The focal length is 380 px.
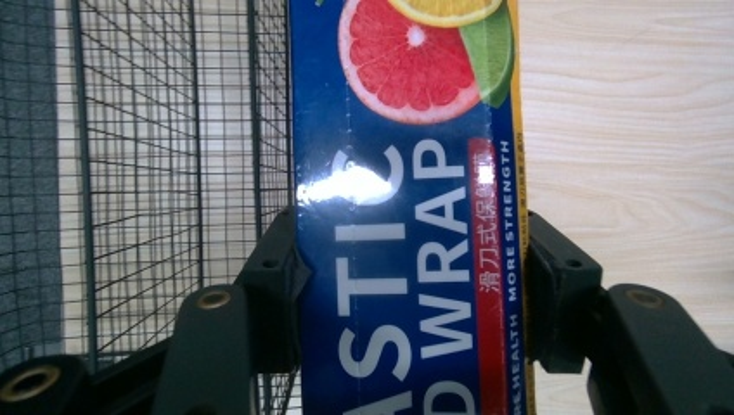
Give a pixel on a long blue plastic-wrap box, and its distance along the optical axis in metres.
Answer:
(407, 215), 0.078 metres

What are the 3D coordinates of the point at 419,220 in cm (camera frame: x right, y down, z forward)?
(1.1, 0.3, 7.7)

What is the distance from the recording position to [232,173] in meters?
0.312

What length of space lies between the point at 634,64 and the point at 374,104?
0.376m

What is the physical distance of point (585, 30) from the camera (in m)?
0.336

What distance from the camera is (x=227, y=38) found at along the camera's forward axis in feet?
1.000

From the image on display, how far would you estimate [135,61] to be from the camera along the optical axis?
0.301m

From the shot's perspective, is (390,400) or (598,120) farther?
(598,120)

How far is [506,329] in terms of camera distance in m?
0.076

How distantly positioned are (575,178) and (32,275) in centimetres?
47.3

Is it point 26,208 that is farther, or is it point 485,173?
point 26,208

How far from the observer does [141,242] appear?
12.21 inches

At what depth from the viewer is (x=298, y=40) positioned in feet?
0.263

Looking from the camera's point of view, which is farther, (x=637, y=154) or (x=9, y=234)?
(x=637, y=154)

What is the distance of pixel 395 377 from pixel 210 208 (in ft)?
0.906

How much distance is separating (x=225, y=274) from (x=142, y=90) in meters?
0.164

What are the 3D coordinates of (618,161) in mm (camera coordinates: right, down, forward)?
(234, -43, 347)

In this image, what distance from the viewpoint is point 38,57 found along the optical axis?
29.2 cm
